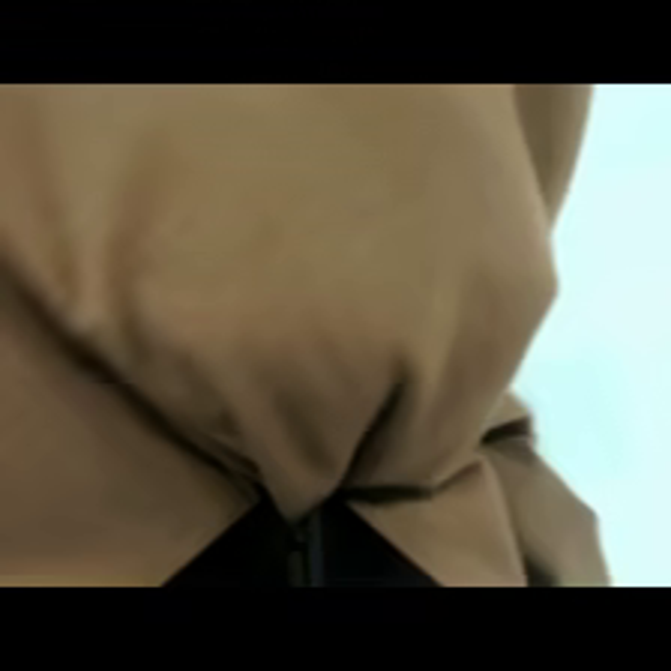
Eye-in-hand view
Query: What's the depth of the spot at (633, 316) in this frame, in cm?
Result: 21.0 cm
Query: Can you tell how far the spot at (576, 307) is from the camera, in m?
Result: 0.209 m
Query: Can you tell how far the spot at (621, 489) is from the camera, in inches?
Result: 8.5 in
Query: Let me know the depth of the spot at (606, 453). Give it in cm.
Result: 21.4 cm
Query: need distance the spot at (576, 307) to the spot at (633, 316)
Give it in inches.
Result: 0.7 in
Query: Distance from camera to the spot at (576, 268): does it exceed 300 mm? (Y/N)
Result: N
